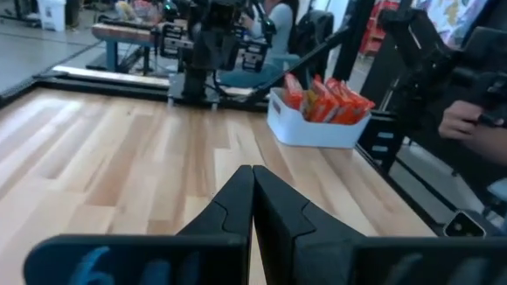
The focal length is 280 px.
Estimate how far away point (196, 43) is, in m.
0.467
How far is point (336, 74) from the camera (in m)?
0.705
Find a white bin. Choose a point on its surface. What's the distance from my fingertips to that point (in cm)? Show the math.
Where the fingertips would meet: pixel (255, 179), depth ~ 11.0 cm
White bin: pixel (298, 132), depth ~ 57.4 cm
Forward = object depth - fingertip depth = 57.4 - 11.0 = 46.4 cm
Right of the fingertips ~ 13.0 cm
Down from the fingertips ~ -1.4 cm
Straight-line distance = sqrt(forward**2 + right**2 + down**2) = sqrt(46.4**2 + 13.0**2 + (-1.4)**2) = 48.2 cm
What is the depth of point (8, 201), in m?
0.339
